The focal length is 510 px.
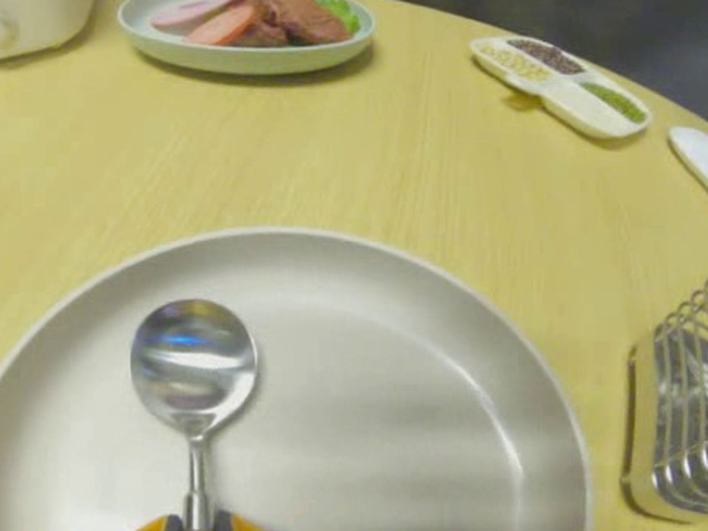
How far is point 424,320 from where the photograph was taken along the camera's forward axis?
0.206 m

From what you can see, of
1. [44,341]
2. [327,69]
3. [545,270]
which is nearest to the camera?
[44,341]

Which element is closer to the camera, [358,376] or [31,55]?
[358,376]

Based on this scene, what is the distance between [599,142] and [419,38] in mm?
205

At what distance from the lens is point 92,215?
0.237 metres

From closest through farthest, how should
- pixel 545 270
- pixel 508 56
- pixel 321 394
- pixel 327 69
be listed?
pixel 321 394 < pixel 545 270 < pixel 327 69 < pixel 508 56

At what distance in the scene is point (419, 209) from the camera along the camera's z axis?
28.2 centimetres

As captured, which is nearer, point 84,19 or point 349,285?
point 349,285

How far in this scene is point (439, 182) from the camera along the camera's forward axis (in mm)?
302

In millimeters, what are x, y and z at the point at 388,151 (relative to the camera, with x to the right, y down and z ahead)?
(24, -81, 313)

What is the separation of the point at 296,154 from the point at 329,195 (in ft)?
0.134

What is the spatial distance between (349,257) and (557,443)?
0.384 feet

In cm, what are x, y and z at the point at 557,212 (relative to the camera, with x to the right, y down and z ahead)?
(13.3, -4.1, 30.9)

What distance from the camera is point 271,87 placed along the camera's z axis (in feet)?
1.125

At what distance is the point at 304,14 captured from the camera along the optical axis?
379 millimetres

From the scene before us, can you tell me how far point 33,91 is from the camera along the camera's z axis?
0.312 m

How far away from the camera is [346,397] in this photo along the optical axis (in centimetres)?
18.4

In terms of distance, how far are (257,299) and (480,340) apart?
91mm

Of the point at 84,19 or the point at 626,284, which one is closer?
the point at 626,284

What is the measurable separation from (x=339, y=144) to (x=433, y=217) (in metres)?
0.080

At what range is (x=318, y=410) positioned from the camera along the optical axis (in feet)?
0.586

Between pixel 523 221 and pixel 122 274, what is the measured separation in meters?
0.226

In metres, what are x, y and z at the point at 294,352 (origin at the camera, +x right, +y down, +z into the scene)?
(-0.022, 0.038, 0.191)
